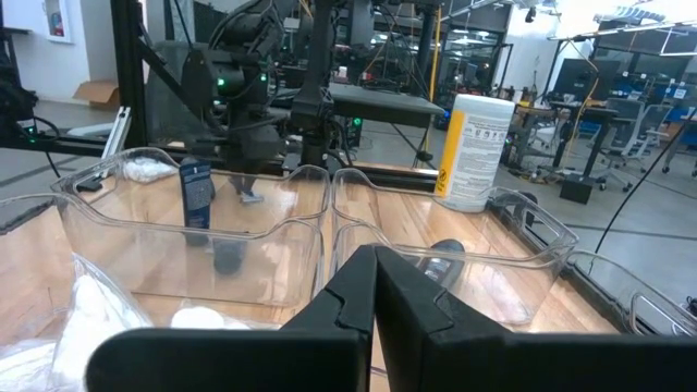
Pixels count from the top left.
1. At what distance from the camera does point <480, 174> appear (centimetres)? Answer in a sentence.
The distance between the camera and point <480, 174> comes out to 66cm.
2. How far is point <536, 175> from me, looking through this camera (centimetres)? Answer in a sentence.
Looking through the camera, point <536, 175> is about 474cm away.
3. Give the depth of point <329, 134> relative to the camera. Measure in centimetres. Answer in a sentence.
The distance between the lens and point <329, 134> is 74cm.
